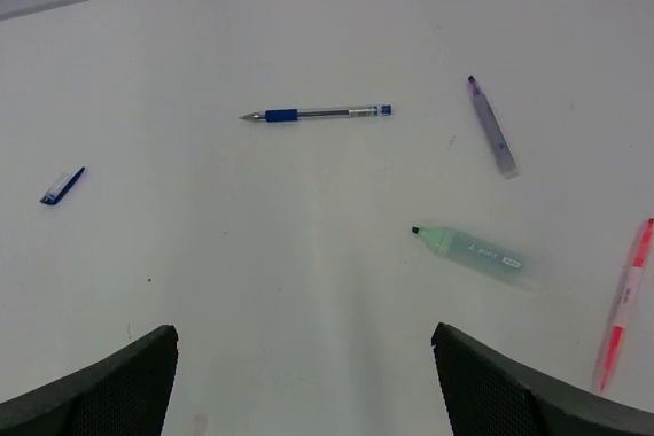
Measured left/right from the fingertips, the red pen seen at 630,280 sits 237 millimeters to the right.
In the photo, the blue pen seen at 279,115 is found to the left of the gripper.
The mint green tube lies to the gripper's right.
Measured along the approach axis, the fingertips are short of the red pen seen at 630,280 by 125 millimeters.
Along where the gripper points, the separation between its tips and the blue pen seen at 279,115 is 296 millimeters.
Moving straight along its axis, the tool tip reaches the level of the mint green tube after 151 millimeters.
